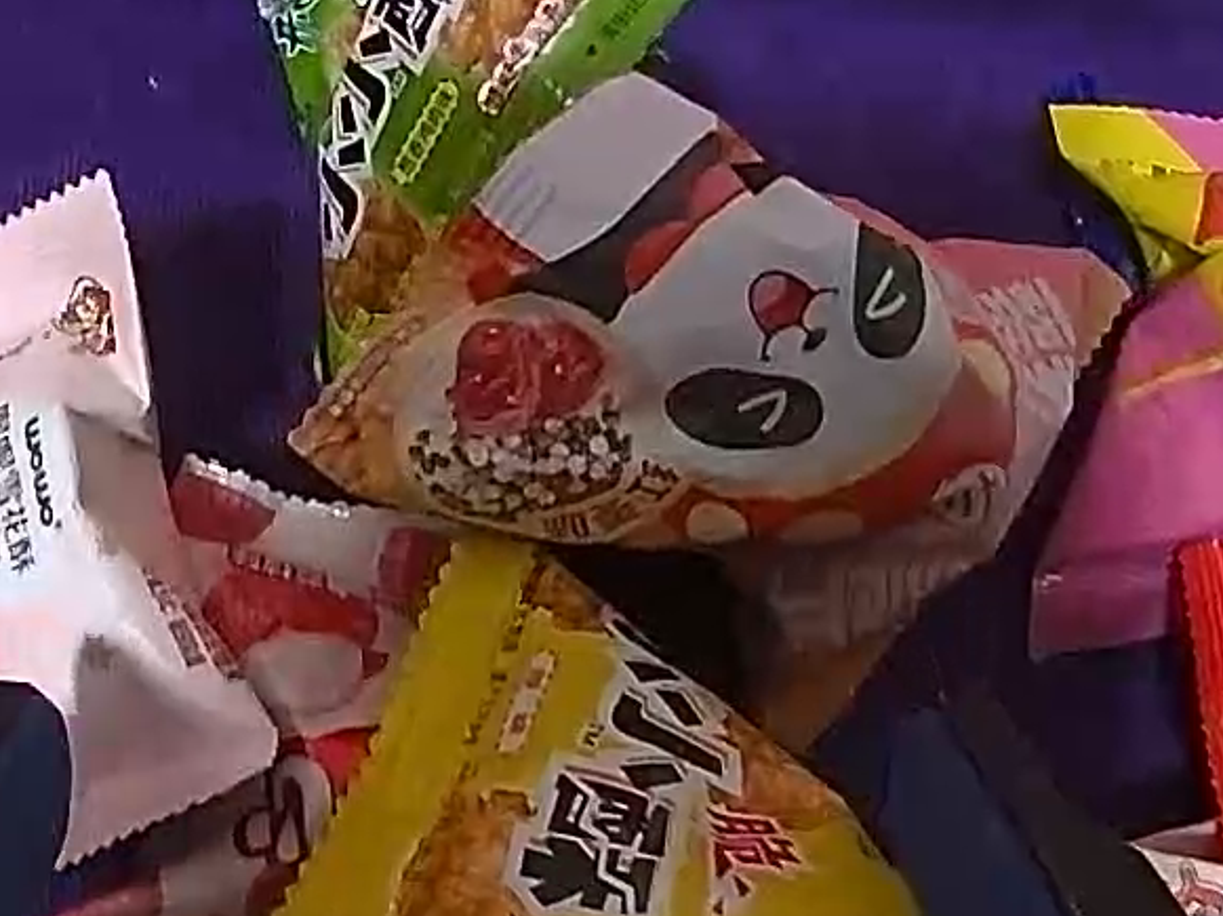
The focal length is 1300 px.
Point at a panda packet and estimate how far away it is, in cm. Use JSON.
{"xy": [649, 342], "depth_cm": 13.2}
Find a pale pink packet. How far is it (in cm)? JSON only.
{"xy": [17, 399], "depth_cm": 13.8}
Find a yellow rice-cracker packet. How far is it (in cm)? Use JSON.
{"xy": [579, 912], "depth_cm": 11.6}
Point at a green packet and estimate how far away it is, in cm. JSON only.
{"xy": [428, 47], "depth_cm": 15.0}
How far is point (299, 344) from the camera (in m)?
0.184
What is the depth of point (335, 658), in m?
0.142
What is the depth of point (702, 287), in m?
0.131
